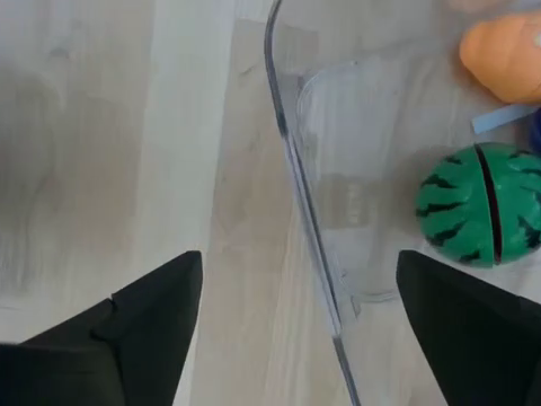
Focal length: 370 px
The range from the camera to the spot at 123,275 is twenty-three centimetres.
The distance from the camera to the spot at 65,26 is twenty-one centimetres.
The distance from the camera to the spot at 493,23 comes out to nineteen centimetres.
